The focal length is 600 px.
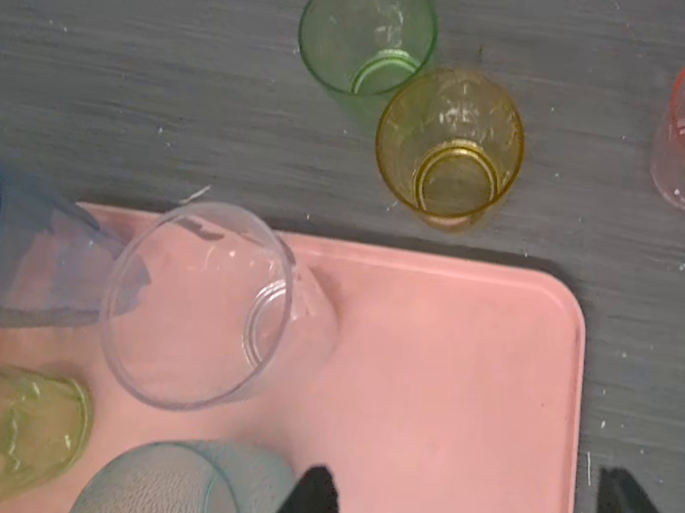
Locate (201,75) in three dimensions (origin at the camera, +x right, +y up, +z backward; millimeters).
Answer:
(-104, 132, -475)

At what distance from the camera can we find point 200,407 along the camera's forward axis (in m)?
0.279

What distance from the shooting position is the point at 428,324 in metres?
0.398

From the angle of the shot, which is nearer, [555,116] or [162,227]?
[162,227]

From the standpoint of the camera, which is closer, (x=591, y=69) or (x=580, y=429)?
(x=580, y=429)

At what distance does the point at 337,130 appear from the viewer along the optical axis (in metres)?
0.441

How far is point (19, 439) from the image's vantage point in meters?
0.376

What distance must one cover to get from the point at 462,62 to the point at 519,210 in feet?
0.378

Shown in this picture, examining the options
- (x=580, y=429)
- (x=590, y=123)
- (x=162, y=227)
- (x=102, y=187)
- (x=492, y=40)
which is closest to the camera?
(x=162, y=227)

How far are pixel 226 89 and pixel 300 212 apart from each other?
111 millimetres

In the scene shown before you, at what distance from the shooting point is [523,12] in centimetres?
42.2

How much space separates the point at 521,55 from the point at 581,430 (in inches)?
9.70

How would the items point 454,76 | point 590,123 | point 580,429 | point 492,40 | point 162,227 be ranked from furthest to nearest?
point 492,40
point 590,123
point 580,429
point 454,76
point 162,227

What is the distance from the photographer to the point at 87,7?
50.9 centimetres

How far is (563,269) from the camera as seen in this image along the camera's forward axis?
38.4 centimetres

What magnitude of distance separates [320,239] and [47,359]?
190 mm

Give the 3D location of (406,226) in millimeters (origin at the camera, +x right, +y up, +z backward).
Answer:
(45, 20, -416)

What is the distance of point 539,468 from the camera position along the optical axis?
36.7 cm

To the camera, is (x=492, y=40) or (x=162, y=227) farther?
(x=492, y=40)

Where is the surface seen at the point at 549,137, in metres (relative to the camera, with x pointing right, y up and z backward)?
(0.147, 0.079, -0.401)

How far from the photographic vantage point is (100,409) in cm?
44.0

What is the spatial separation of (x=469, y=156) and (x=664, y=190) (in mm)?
136

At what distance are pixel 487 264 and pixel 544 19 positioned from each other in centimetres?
18.5
